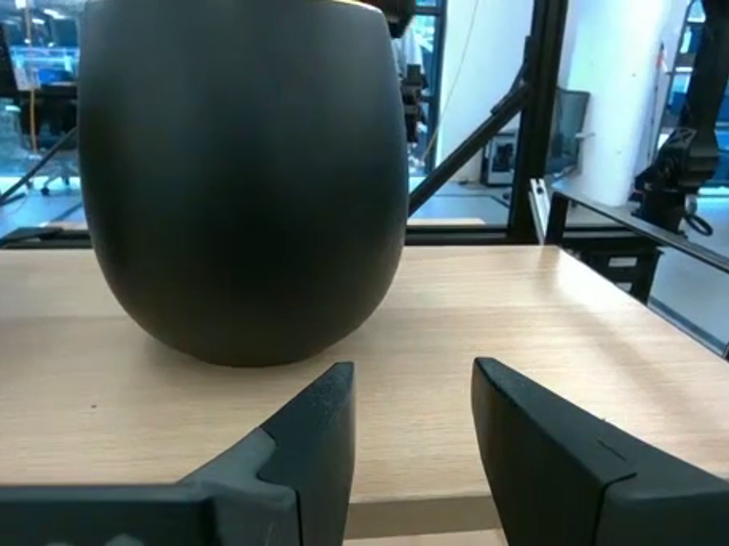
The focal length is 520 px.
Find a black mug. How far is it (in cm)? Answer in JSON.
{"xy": [244, 178], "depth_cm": 13.6}
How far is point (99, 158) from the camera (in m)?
0.145
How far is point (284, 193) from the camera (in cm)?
14.0
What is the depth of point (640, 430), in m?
0.153
